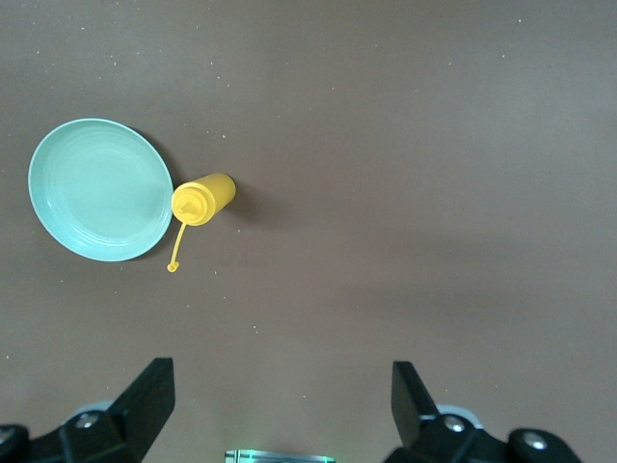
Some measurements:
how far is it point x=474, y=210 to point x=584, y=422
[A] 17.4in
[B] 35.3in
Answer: A
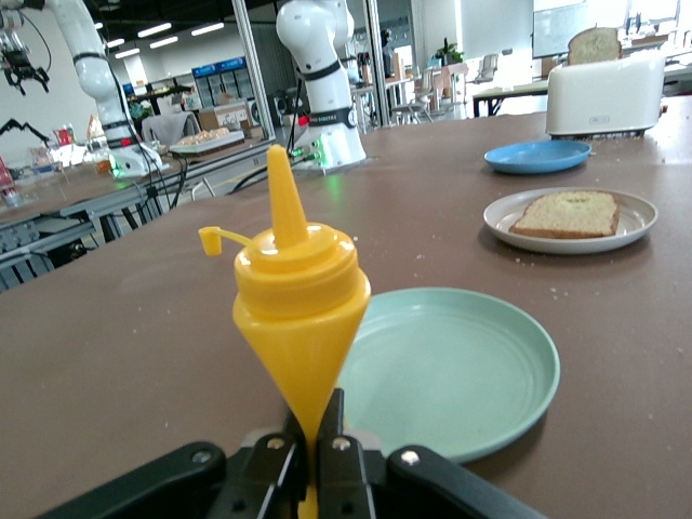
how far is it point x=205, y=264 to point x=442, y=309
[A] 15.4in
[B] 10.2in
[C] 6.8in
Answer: A
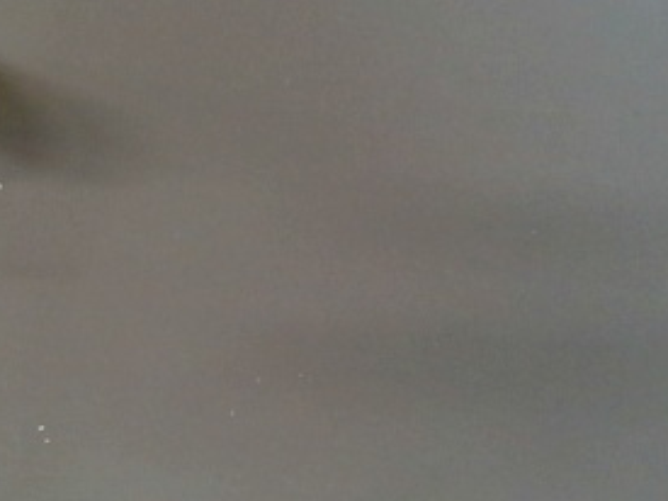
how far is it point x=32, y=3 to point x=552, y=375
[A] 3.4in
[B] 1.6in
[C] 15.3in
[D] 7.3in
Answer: C
